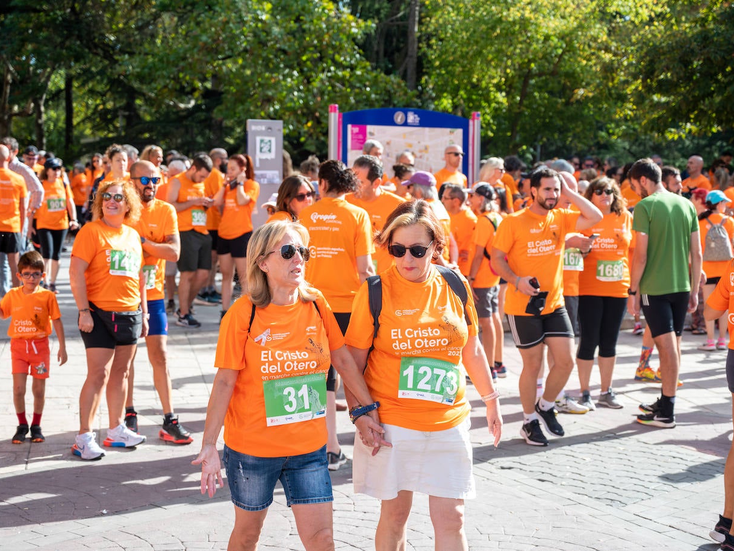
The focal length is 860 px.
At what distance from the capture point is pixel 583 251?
7155 millimetres

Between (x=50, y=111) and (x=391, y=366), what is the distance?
2286 inches

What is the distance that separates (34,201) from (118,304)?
679 centimetres

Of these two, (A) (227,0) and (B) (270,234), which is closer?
(B) (270,234)

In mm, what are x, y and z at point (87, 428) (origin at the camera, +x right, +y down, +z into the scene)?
(-1973, 1076, 6078)

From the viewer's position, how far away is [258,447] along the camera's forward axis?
11.7 ft

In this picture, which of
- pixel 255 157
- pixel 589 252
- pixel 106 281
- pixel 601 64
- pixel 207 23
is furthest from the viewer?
pixel 601 64

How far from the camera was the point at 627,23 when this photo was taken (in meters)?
26.3

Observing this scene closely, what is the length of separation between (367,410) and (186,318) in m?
7.95

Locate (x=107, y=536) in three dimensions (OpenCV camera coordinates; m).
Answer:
(-1.41, 1.41, 4.68)

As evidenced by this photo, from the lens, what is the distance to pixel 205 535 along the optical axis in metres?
4.70

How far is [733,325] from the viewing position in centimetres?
477

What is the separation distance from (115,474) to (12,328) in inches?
60.0

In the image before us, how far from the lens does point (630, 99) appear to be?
2397cm

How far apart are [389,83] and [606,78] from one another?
8.17m

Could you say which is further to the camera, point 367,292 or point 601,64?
point 601,64

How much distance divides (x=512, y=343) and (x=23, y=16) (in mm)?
25626

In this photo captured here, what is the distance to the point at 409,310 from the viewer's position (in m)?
3.80

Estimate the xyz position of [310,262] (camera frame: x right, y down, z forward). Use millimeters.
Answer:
(-404, -92, 6158)

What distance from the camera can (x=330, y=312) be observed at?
3.81 meters

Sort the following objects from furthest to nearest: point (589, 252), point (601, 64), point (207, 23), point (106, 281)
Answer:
1. point (601, 64)
2. point (207, 23)
3. point (589, 252)
4. point (106, 281)

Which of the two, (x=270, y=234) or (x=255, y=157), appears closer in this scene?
(x=270, y=234)

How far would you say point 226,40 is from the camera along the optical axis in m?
19.4
